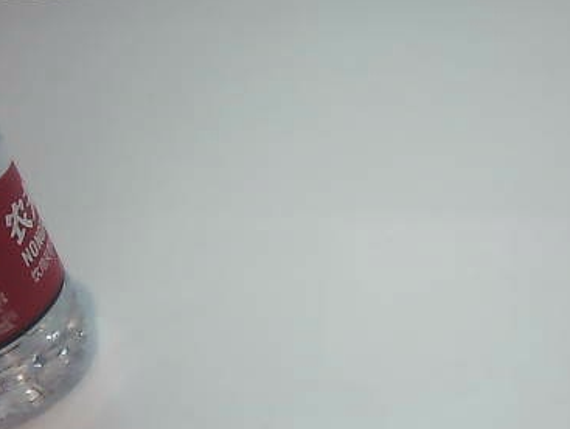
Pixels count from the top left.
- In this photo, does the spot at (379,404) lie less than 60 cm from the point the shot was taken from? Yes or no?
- Yes
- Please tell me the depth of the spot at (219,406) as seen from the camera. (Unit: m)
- 0.267 m
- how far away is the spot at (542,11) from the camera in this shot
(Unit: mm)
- 512 mm
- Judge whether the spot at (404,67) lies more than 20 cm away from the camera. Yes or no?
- Yes
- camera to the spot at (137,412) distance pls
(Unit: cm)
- 27.2 cm
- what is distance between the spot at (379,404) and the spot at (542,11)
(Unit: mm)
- 375 mm
